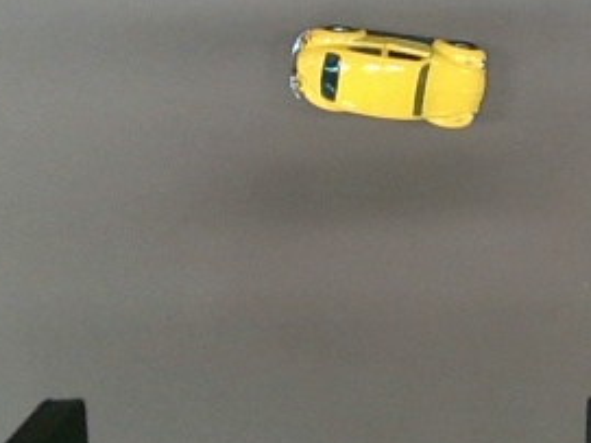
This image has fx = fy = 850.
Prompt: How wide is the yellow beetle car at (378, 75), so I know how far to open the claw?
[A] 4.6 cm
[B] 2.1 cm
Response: A

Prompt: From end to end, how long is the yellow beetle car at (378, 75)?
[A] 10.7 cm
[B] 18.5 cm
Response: A

